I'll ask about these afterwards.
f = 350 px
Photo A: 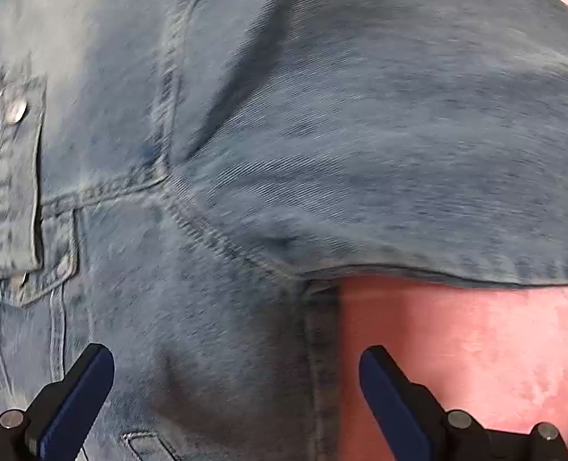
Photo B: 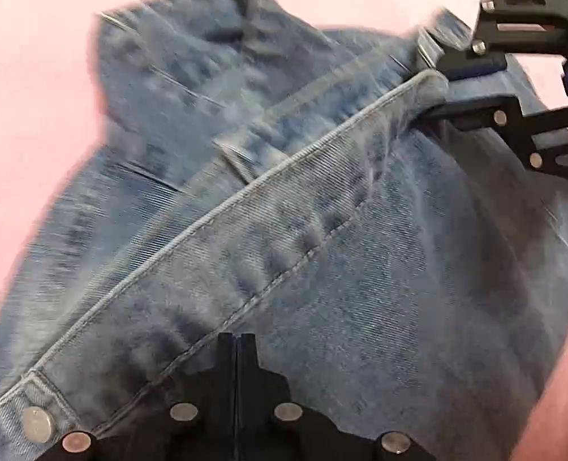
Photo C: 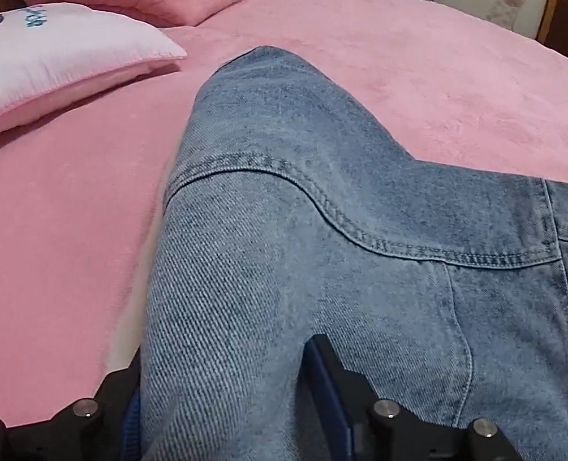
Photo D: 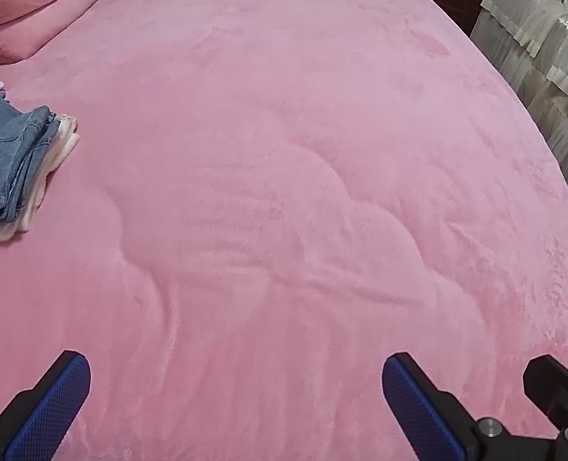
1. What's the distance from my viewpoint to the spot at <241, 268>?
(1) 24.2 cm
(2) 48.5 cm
(2)
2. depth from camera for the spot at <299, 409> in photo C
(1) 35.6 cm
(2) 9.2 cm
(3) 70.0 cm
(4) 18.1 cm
(2)
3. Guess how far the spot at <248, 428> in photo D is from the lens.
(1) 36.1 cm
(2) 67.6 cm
(1)
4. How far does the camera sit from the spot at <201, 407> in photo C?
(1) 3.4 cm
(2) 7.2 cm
(2)
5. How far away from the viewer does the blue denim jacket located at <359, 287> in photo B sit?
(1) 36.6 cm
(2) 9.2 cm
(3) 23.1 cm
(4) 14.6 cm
(4)
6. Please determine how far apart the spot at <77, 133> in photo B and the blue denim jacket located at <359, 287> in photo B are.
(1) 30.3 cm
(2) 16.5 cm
(2)
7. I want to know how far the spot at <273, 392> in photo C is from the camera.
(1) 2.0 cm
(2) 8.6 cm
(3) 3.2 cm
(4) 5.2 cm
(2)
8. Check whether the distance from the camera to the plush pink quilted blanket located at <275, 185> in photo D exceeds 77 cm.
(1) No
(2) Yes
(1)
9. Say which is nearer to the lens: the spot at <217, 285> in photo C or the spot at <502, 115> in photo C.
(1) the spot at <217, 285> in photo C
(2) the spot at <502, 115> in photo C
(1)
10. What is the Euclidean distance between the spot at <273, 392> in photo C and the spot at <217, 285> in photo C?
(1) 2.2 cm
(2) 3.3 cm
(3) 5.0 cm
(2)
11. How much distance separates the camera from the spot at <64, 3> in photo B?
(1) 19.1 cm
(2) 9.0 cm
(1)
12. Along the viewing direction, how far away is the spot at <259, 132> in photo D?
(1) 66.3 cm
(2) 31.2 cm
(1)
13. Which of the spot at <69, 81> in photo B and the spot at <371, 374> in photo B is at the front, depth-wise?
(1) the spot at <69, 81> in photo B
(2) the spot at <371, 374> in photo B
(2)
